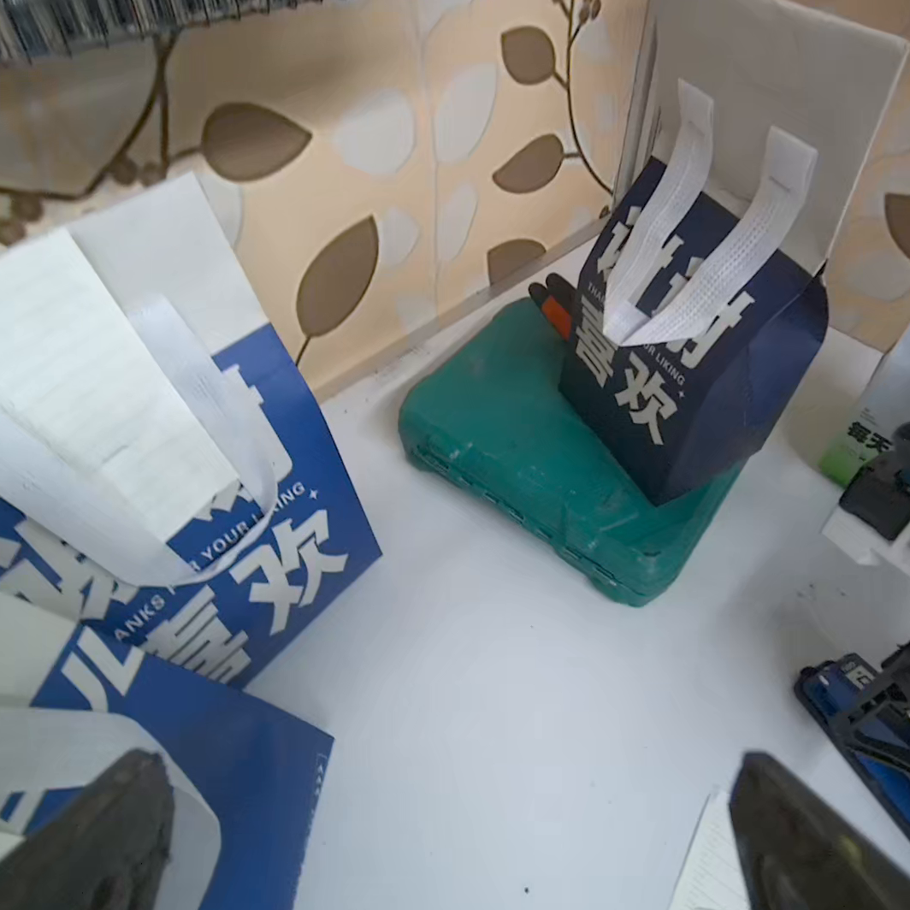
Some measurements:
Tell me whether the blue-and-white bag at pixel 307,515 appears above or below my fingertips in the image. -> above
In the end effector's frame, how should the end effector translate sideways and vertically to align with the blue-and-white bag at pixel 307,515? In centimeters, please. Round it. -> 9 left; 10 down
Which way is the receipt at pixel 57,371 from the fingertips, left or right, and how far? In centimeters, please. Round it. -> 17 left
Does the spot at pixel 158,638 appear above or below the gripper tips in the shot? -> above
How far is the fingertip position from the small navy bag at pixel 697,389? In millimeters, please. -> 276
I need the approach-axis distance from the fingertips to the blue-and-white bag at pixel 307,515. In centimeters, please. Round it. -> 24
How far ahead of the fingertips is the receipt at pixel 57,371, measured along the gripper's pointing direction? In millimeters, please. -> 180
